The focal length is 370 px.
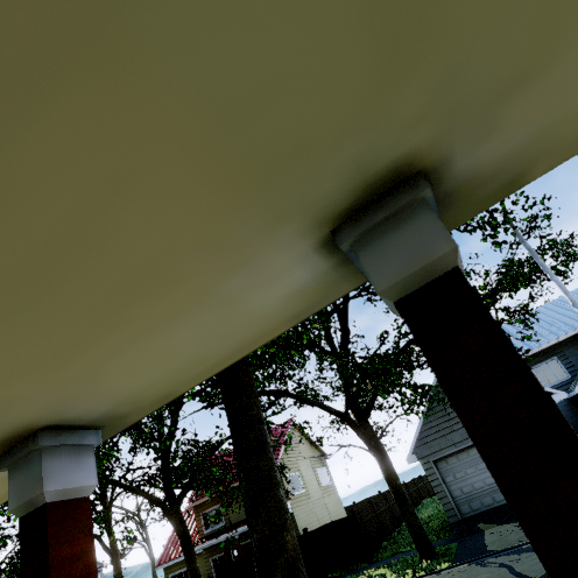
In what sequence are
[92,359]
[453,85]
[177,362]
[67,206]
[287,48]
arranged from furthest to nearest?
[177,362] → [92,359] → [453,85] → [67,206] → [287,48]

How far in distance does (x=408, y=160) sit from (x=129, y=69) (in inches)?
18.5

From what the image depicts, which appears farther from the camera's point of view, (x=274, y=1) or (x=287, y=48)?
(x=287, y=48)

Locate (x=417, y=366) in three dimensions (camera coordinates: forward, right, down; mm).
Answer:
(13030, 4597, 2811)

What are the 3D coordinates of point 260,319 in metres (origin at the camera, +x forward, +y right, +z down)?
(0.98, -0.08, 0.09)

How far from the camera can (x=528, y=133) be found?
75cm

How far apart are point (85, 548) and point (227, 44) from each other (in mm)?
1252

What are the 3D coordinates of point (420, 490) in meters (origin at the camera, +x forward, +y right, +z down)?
(28.47, 10.55, 16.23)

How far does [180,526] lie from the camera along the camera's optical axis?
16.7m

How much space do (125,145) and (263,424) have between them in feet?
20.0

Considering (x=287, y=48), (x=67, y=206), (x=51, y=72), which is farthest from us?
(x=67, y=206)

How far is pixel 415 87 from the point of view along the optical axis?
22.8 inches

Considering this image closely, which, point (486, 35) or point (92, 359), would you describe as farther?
point (92, 359)

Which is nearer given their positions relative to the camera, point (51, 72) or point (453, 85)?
point (51, 72)

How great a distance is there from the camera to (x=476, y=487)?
14.9 m

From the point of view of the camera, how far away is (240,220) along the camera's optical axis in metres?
0.67

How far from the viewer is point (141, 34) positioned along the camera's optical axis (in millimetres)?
412

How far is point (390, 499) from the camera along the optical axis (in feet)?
72.0

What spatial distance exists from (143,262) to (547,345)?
26197 millimetres

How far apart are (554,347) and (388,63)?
26.7 meters

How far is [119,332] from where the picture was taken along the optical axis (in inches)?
32.0

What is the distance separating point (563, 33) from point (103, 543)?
3609cm

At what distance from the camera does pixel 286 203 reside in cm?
68
